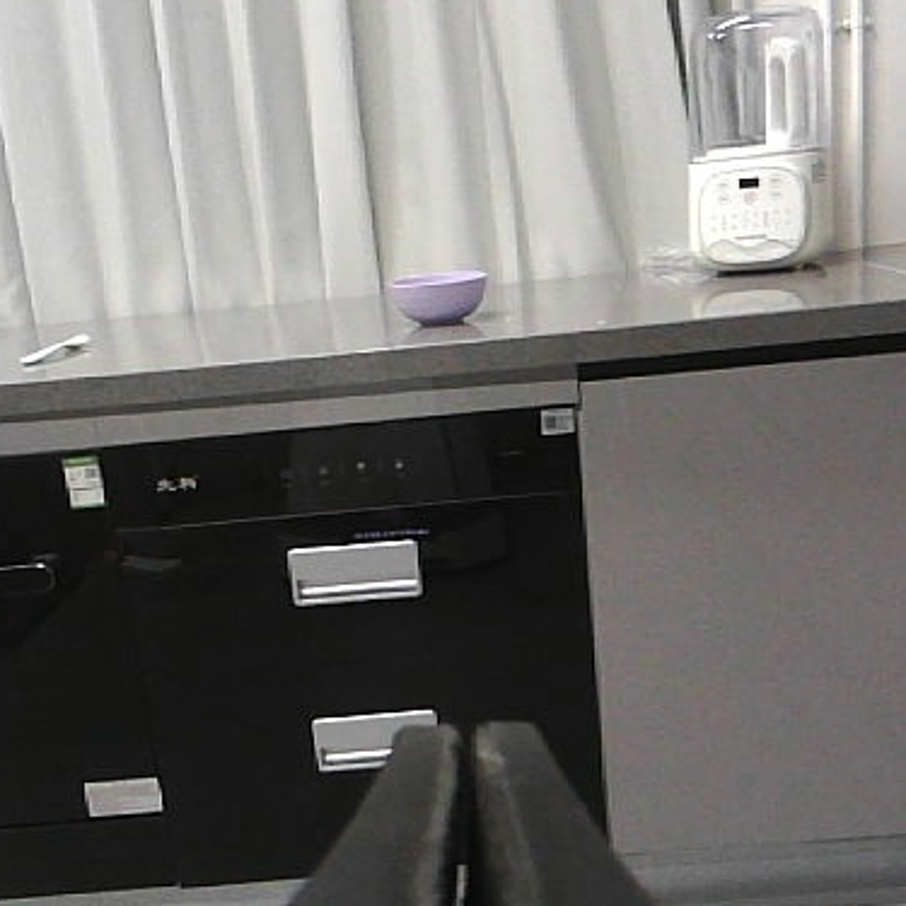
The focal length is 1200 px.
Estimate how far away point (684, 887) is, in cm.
164.4
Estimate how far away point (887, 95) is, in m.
1.91
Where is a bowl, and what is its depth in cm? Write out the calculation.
Position in the image: (436, 298)
Opposite edges: (392, 298), (481, 298)
Apparent span = 481 - 392 = 89 px
Physical span ≈ 11.4 cm
Depth = focal length · physical span / apparent span = 1200 · 11.4 / 89 = 153.7 cm
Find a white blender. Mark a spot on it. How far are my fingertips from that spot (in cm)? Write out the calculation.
Where the fingertips would meet: pixel (469, 818), depth ≈ 12.0 cm
White blender: pixel (757, 177), depth ≈ 169.5 cm
Forward = object depth - fingertip depth = 169.5 - 12.0 = 157.5 cm
Right of the fingertips ≈ 40.5 cm
Down from the fingertips ≈ -50.9 cm
Straight-line distance = √(forward² + right² + down²) = √(157.5² + 40.5² + (-50.9)²) = 170.4 cm
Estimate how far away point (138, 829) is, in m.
1.62
